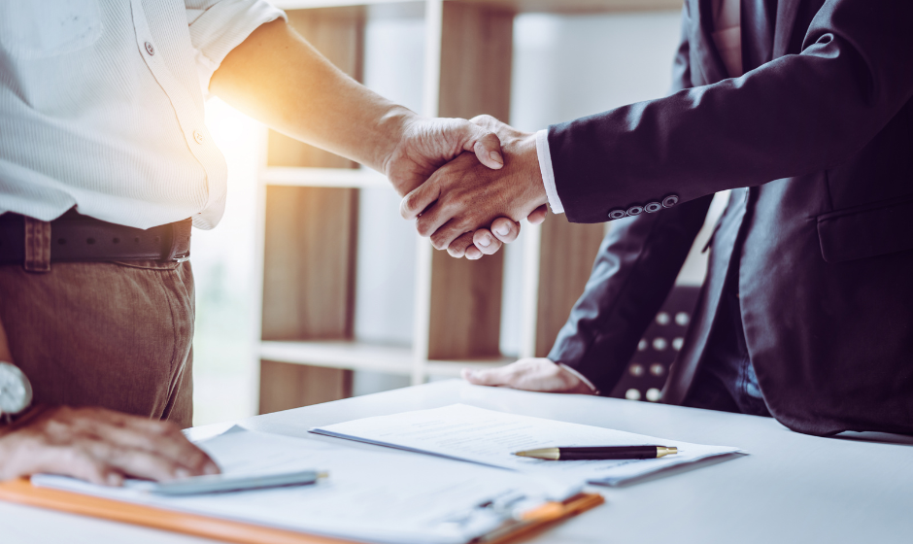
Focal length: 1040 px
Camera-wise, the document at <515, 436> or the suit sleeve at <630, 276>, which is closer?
document
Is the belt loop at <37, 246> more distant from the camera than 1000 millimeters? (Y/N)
N
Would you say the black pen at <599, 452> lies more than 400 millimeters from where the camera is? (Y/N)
Y
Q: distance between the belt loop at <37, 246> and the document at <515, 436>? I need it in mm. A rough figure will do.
430
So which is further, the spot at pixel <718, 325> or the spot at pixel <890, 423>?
spot at pixel <718, 325>
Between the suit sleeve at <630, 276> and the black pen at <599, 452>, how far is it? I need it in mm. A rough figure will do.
525
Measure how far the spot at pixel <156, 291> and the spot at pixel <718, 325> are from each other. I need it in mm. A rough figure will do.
652
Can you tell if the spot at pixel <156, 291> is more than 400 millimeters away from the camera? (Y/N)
Y
